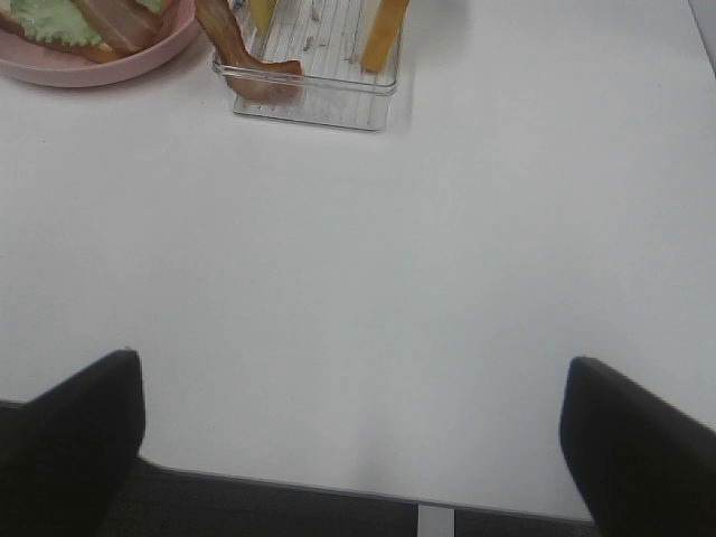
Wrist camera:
If something struck the pink plate at 28,62 on its right as seen in the photo, would the pink plate at 28,62 move toward the edge or the middle of the frame?
Answer: the edge
Should a stitched panorama frame go on the right or left edge to reveal more space on the side of the gripper opposite the sandwich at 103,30?
Answer: right
